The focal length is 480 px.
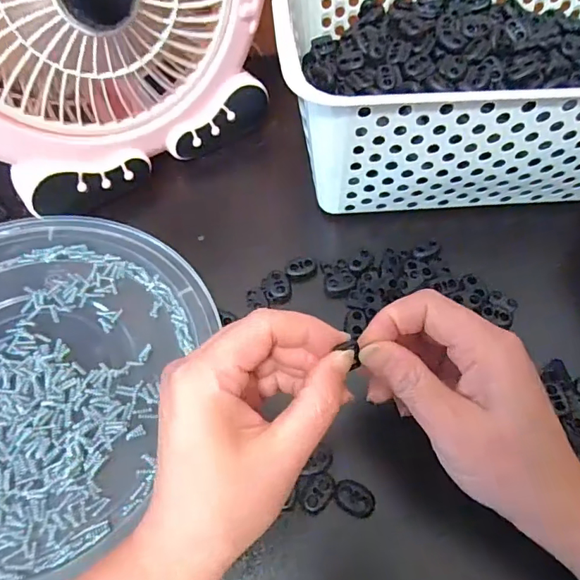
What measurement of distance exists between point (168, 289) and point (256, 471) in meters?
0.17

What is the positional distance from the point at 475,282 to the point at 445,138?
0.319 ft

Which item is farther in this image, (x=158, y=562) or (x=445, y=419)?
(x=445, y=419)

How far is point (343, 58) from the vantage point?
1.257ft

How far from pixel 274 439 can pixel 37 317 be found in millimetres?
208

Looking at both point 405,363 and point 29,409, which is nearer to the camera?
point 405,363

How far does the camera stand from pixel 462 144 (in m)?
0.29

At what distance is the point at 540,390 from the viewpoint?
0.21m

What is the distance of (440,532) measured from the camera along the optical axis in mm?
302

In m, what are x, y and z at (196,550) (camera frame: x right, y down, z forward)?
(-0.036, 0.099, 0.182)

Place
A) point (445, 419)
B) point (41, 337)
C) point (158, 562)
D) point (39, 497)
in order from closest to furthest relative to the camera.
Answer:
point (158, 562)
point (445, 419)
point (39, 497)
point (41, 337)

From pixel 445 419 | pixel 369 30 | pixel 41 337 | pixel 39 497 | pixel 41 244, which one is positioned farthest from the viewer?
pixel 369 30

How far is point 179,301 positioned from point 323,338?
141mm

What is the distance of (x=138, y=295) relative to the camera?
325 millimetres

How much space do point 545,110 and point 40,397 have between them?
1.106 feet

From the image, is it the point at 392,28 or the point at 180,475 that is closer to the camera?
the point at 180,475

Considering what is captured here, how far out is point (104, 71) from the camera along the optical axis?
0.32 metres

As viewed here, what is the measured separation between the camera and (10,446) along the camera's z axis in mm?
273

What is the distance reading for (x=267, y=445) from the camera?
18.8 centimetres

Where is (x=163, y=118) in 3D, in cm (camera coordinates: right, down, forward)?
(-9.6, -13.0, 36.7)

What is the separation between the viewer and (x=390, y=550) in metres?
0.30

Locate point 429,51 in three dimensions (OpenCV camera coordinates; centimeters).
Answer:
(10.6, -18.1, 36.5)

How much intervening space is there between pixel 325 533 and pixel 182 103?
0.32 m
